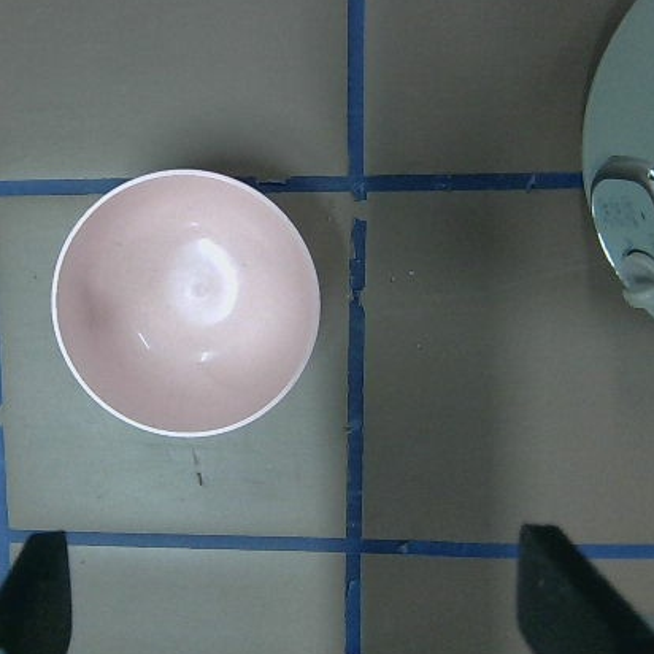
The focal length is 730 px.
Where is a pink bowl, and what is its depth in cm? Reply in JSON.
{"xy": [186, 289], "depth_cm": 46.7}
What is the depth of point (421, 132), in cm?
44.8
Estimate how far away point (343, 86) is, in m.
0.448
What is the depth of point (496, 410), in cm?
46.6
